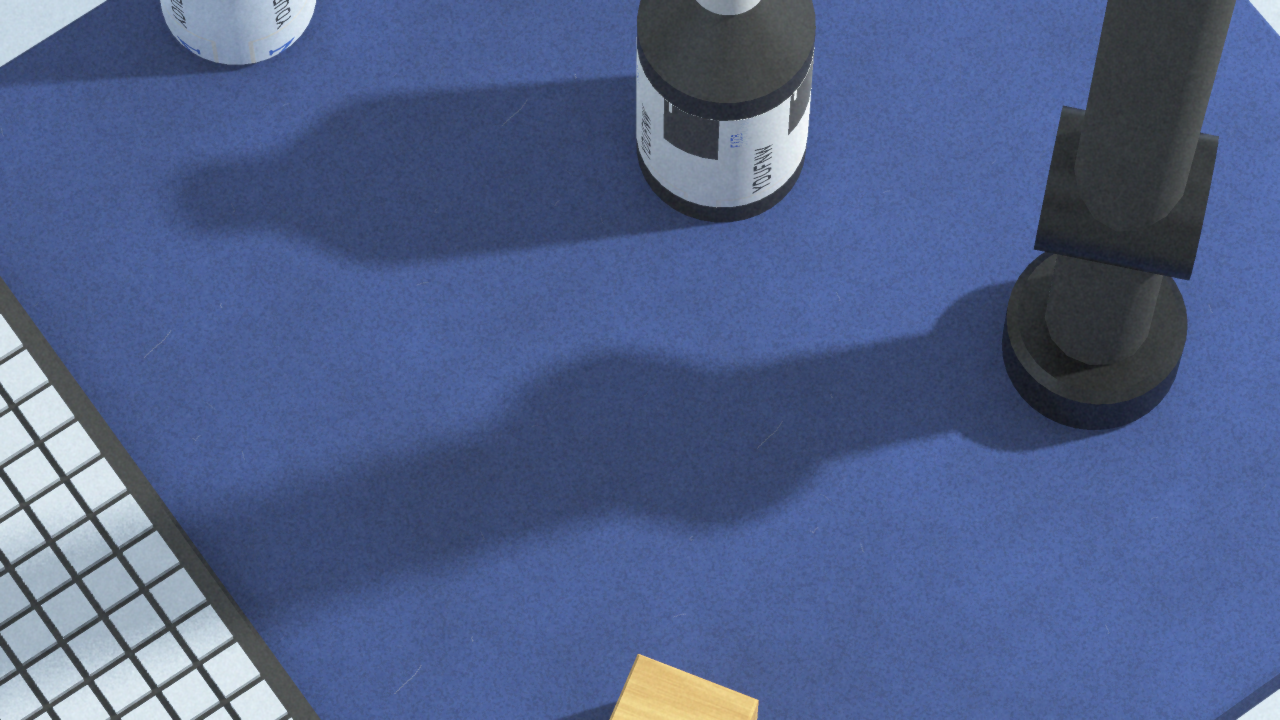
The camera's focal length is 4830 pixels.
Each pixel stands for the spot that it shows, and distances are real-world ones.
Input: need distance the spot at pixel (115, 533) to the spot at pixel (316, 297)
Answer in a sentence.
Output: The distance of the spot at pixel (115, 533) from the spot at pixel (316, 297) is about 13 centimeters.
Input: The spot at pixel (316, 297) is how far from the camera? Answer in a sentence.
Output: From the lens, the spot at pixel (316, 297) is about 196 centimeters away.
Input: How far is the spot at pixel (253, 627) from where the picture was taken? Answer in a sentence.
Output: The scene depth at the spot at pixel (253, 627) is 189 centimeters.
